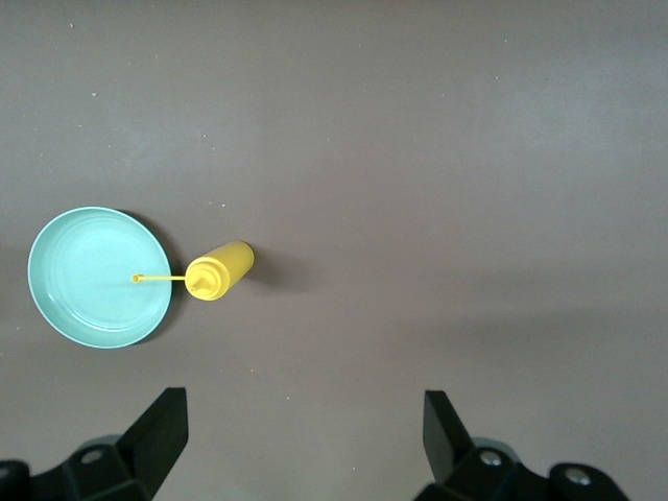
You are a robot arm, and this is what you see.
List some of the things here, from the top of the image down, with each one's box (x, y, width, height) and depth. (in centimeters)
turquoise plate: [28, 207, 143, 142], 56.5 cm
yellow squeeze bottle: [185, 241, 70, 60], 41.7 cm

